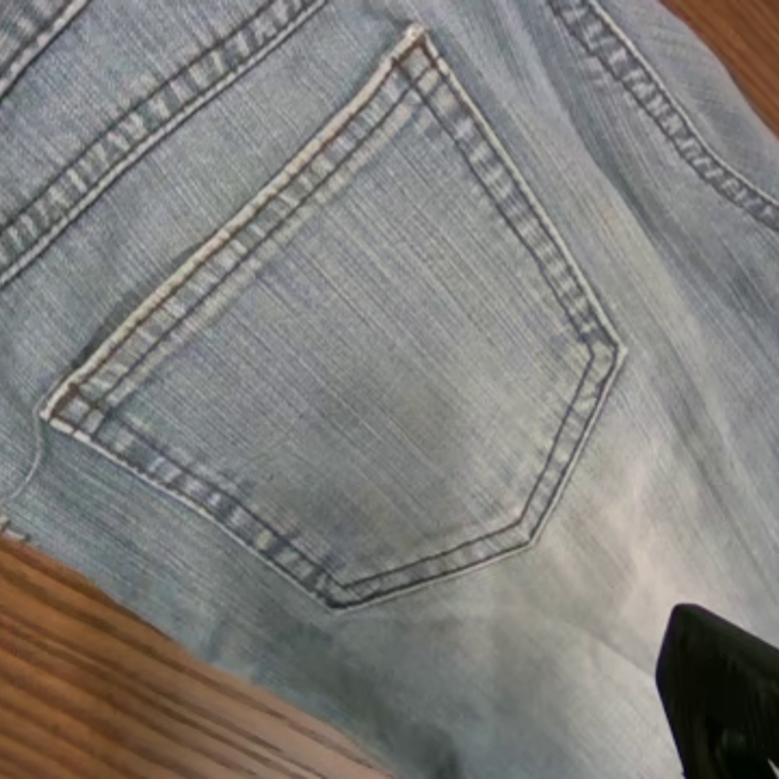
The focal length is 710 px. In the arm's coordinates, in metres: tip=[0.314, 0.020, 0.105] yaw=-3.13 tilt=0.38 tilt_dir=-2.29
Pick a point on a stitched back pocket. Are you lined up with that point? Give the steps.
Stitched back pocket: at (347, 371)
Going straight down, the gripper lands at: (217, 434)
Error right in the picture ~ 0.040 m
Error up in the picture ~ 0.018 m
Picture right, in the arm's axes = (cos(yaw), sin(yaw)) = (cos(-3.13), sin(-3.13)) = (-1.000, -0.012)
Picture up, in the arm's axes = (-sin(yaw), cos(yaw)) = (0.012, -1.000)
Move = error right * picture right + error up * picture up = 0.040 * (-1.000, -0.012) + 0.018 * (0.012, -1.000) = (-0.040, -0.018) m
Target = tip + move = (0.314, 0.020) + (-0.040, -0.018) = (0.274, 0.002) m
Length of the move = sqrt((-0.040)**2 + (-0.018)**2) = 0.044 m
Lined up (within 0.02 m)? 0.044 >= 0.02, so no
